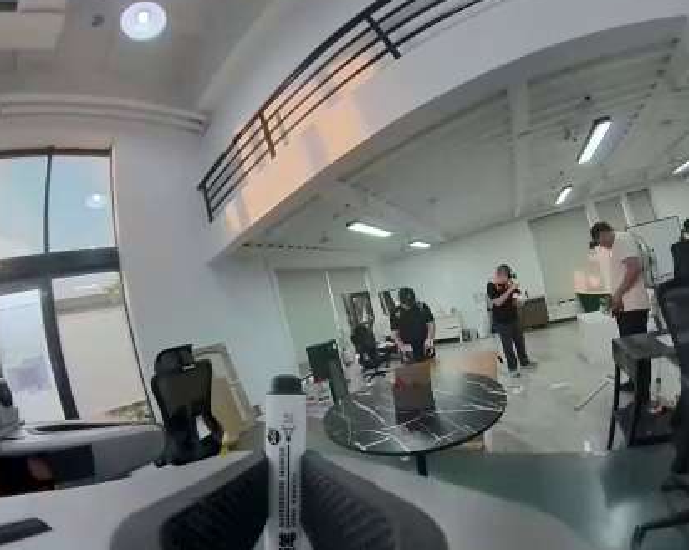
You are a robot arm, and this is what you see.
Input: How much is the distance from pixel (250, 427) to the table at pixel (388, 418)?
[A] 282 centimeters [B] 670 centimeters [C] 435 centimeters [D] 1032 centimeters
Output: A
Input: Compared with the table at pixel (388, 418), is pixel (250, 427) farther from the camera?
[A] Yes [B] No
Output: A
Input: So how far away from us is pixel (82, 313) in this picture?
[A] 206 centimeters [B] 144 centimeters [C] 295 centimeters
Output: A
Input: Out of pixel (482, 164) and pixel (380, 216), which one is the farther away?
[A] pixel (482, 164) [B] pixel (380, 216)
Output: B
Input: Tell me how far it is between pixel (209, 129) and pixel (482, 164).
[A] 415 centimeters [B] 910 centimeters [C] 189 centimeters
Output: A
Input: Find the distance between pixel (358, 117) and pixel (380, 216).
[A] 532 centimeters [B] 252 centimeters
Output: B
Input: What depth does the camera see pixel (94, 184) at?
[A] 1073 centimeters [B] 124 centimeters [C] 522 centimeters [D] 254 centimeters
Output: D
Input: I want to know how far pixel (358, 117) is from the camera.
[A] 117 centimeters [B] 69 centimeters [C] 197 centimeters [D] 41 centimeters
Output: C
